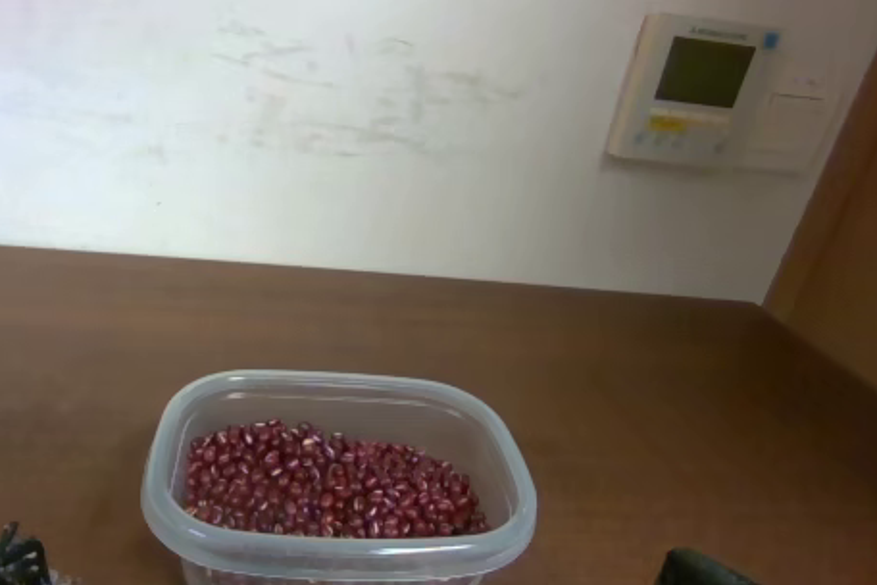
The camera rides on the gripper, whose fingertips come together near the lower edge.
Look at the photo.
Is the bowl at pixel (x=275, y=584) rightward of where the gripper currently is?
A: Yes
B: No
B
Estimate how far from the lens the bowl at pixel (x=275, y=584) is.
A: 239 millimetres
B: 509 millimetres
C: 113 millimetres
A
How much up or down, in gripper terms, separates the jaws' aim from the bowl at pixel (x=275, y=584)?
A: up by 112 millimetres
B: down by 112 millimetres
B
